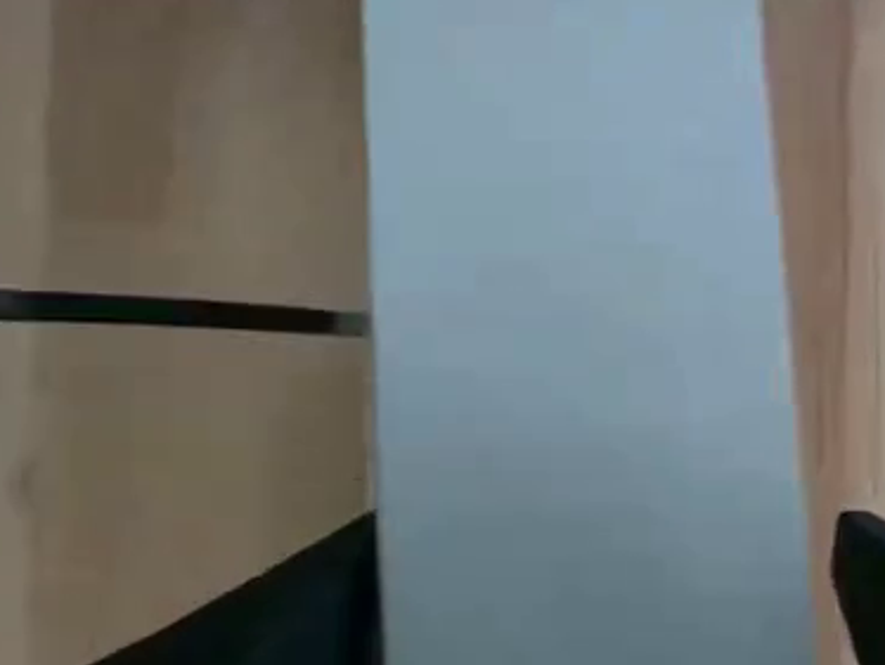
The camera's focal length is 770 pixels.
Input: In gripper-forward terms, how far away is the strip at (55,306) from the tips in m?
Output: Approximately 0.080 metres
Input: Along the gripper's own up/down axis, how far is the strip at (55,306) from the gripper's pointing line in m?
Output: Up: 0.017 metres
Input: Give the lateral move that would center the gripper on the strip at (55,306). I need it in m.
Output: Left: 0.128 metres
